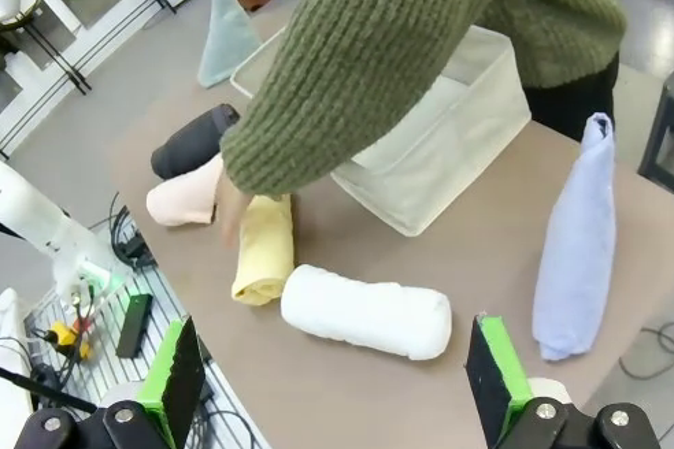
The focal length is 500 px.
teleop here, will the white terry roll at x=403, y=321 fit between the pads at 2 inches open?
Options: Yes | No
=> No
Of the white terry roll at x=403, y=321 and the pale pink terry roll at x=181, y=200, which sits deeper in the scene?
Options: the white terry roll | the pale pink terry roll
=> the pale pink terry roll
